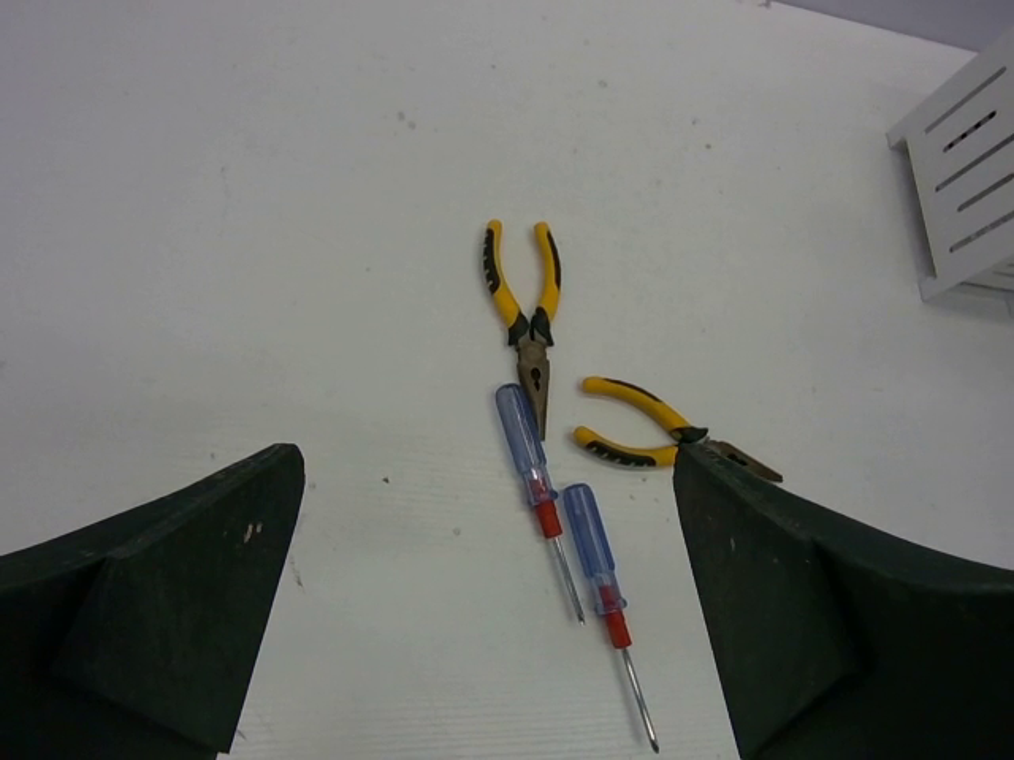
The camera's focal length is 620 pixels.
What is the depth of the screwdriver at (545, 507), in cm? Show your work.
True size ≈ 15.7 cm
Edge pixels: (506, 384), (583, 624)
Size in the image = sqrt((583 - 506)^2 + (624 - 384)^2) = 252 px
Depth = focal length * true size / size in the image = 620 * 15.7 / 252 = 38.6 cm
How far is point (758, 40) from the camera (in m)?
0.59
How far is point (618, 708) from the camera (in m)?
0.37
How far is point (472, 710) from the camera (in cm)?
35.3
